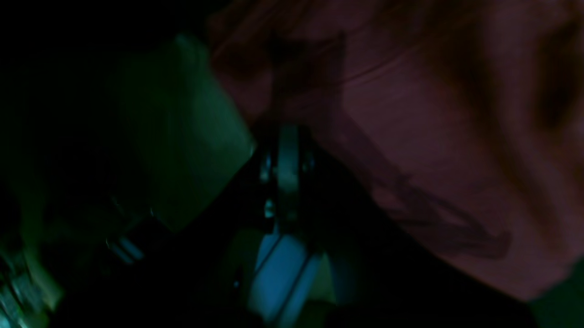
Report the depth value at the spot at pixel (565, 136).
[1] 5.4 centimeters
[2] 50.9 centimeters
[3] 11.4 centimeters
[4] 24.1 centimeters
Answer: 3
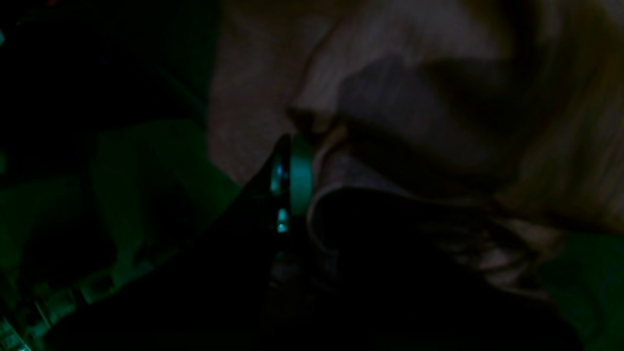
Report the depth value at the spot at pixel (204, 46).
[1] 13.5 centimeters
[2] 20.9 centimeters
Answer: 2
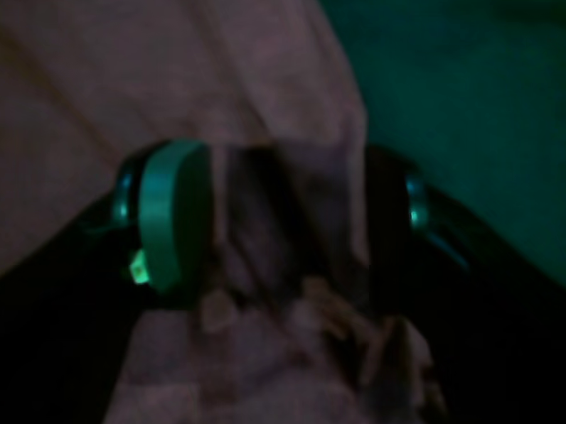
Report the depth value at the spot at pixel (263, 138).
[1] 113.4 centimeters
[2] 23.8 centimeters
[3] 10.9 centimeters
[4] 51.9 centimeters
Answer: 3
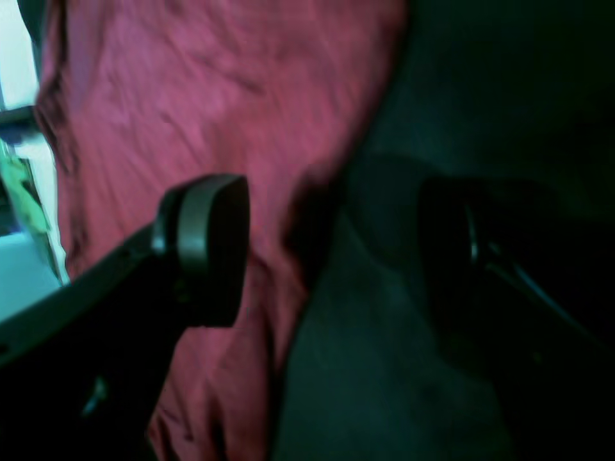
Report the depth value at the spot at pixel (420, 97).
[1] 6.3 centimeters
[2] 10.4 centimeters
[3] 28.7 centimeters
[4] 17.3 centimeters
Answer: 2
